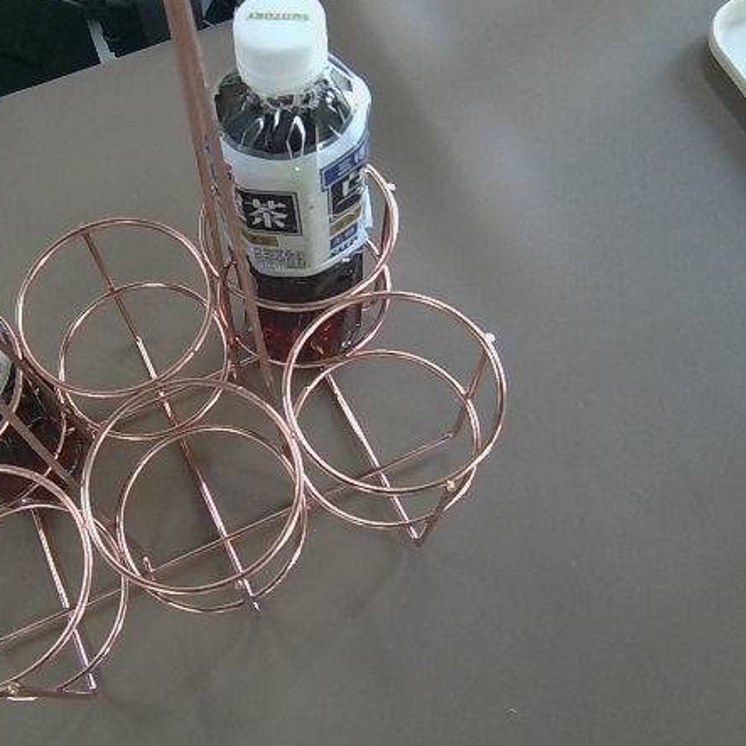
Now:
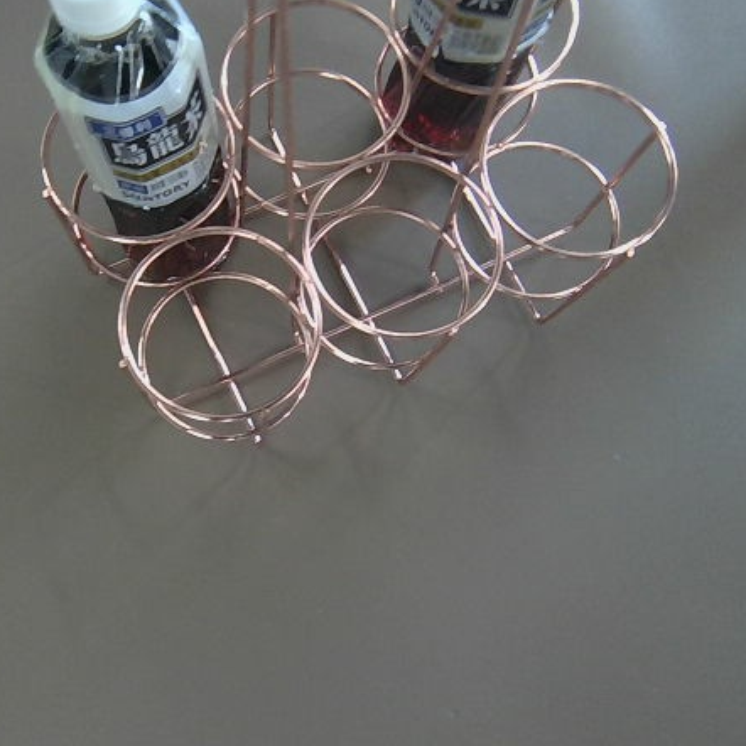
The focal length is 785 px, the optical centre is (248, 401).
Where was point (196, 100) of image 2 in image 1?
out of view
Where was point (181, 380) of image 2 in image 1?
[19, 612]
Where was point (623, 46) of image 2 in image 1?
[506, 242]
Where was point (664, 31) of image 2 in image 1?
[549, 225]
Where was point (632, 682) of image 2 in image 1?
out of view
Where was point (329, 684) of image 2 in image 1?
out of view
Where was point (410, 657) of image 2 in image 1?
out of view
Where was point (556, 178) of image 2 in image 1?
[435, 381]
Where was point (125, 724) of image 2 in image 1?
out of view
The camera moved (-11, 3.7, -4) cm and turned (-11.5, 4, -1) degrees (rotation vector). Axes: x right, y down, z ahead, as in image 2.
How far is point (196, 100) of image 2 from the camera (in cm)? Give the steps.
Match in image 1: out of view, so can't triangulate
Depth ~ 30.6 cm
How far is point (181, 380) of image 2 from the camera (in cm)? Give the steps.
Match in image 1: (19, 612)
Lens distortion: small
Corrected for the turn = (19, 612) rotated by (11.5, -4, 1) degrees = (-36, 448)
Parallax in x = -36 - 181 = -217 px
Pixels from centre = -36 - 248 = -284 px
Depth = (focal length * move right - pixels from centre * move ahead) / parallax = (785 * (-11) - (-284) * (-4)) / (-217) = (-8635 - 1136) / (-217) = -9771 / (-217) = 45.0 cm
